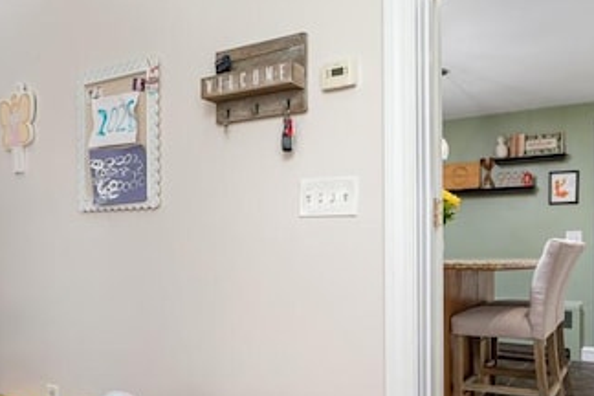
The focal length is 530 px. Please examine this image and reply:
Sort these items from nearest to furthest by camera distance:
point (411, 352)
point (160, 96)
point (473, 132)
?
point (411, 352)
point (160, 96)
point (473, 132)

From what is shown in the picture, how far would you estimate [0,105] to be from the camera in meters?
2.78

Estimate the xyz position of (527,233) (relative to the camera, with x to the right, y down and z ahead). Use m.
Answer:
(2.29, 0.36, 5.07)

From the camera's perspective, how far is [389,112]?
5.17 feet

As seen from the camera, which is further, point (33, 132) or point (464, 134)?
point (464, 134)

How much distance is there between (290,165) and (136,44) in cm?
91

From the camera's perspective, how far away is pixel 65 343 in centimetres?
240

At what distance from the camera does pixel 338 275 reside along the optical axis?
1655mm

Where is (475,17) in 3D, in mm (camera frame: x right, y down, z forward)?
(1085, -1071, 3233)

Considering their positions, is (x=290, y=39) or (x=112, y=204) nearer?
(x=290, y=39)

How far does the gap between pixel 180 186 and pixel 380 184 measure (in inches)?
33.1

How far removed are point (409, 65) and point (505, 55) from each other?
2.61m

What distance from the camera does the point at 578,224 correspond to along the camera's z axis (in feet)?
15.6

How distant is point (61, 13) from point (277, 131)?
4.44 feet

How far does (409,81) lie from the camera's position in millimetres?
1557

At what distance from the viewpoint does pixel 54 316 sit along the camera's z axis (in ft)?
8.05

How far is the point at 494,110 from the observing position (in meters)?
5.29

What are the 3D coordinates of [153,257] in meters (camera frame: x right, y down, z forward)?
(-0.56, 0.24, 2.12)

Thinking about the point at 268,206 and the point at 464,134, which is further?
the point at 464,134

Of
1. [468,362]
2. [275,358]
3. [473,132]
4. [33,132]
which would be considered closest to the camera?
[275,358]

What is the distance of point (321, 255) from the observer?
1.70 meters

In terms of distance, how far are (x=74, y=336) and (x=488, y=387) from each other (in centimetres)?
212

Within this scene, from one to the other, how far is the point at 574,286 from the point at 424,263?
3941 millimetres
